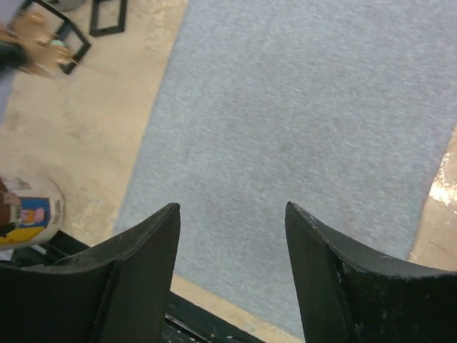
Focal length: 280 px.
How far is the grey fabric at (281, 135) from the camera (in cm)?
35.7
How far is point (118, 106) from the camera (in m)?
0.447
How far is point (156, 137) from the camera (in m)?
0.414
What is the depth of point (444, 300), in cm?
4.1
